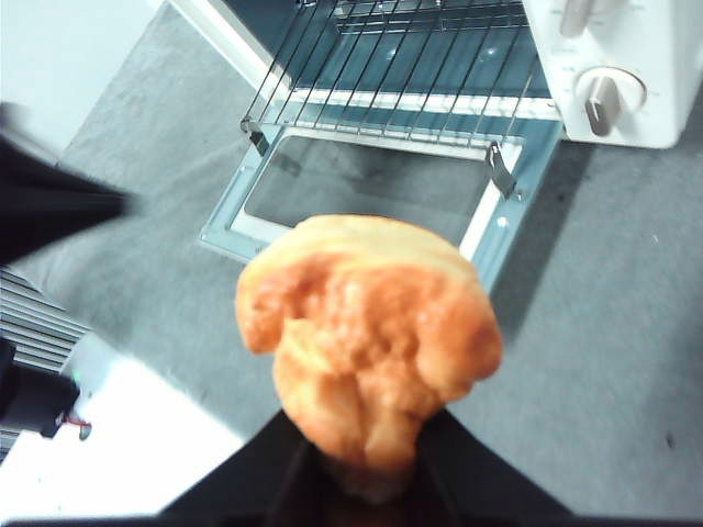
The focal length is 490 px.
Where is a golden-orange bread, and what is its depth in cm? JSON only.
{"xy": [368, 331], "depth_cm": 7.8}
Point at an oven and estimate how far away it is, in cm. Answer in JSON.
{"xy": [626, 77], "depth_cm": 25.9}
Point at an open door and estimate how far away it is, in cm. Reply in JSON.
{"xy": [374, 187], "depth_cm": 44.4}
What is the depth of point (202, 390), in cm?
44.2
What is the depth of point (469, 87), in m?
0.405
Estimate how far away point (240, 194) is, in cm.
47.1
